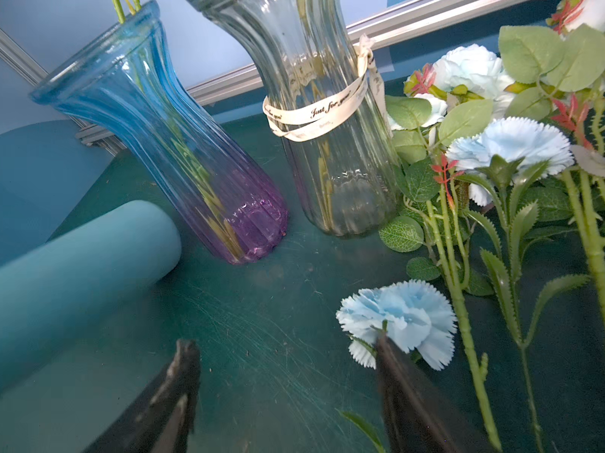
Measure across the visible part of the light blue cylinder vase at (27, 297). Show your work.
Actual size ≈ 8.6 cm
Edge pixels: (5, 265), (62, 347)
Apparent size = sqrt((62 - 5)^2 + (347 - 265)^2) = 100 px
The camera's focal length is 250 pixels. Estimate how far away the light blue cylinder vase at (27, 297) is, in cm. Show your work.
Depth = focal length * actual size / apparent size = 250 * 8.6 / 100 = 21.5 cm
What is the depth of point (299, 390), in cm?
20.4
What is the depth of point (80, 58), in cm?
14.5
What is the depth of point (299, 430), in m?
0.189
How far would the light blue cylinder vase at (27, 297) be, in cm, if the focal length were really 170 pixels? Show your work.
Depth = focal length * actual size / apparent size = 170 * 8.6 / 100 = 14.6 cm
